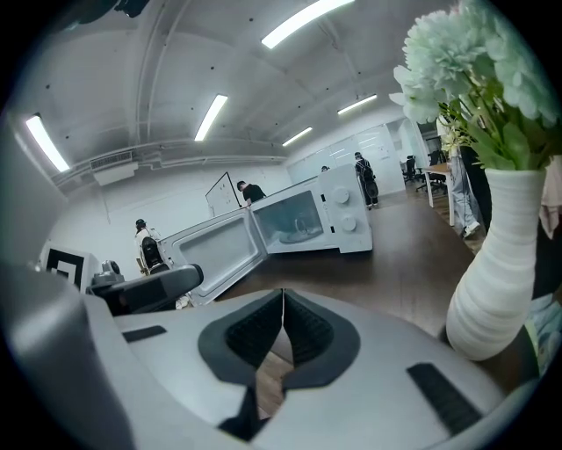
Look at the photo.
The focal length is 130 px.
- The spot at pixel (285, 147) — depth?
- 18.1 ft.
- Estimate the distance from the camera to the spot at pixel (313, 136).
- Depth: 15.5 ft.
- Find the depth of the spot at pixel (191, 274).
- Depth: 0.4 ft.
